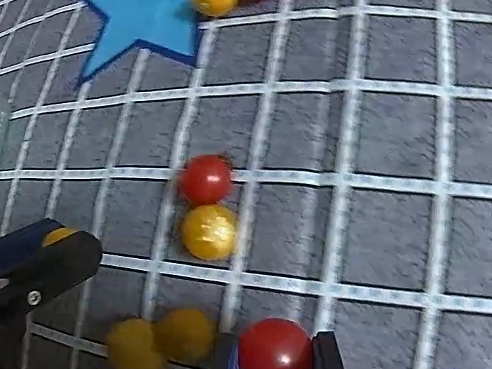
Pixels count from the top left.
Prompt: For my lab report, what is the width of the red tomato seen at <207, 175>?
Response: 0.022 m

